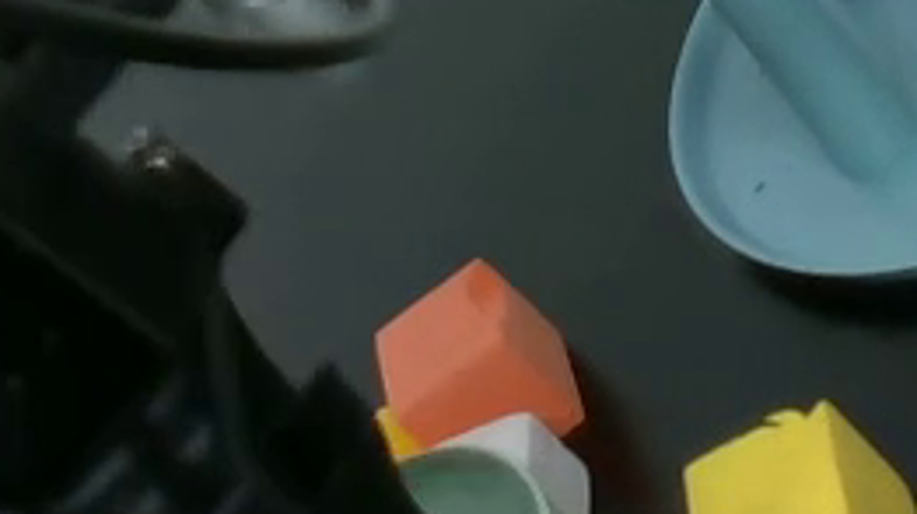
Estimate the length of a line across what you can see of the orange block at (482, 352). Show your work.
Actual span ≈ 4.5 cm
Edge pixels: (380, 365), (560, 343)
Span in pixels = √((560 − 380)² + (365 − 343)²) = 181 px
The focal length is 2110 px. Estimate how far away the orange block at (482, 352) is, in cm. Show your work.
Depth = focal length × actual span ÷ span in pixels = 2110 × 4.5 ÷ 181 = 52.5 cm
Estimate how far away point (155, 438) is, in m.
0.345
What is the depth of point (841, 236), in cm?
48.9
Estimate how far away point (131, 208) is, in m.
0.342
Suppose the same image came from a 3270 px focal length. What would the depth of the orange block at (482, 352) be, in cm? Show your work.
Depth = focal length × actual span ÷ span in pixels = 3270 × 4.5 ÷ 181 = 81.3 cm
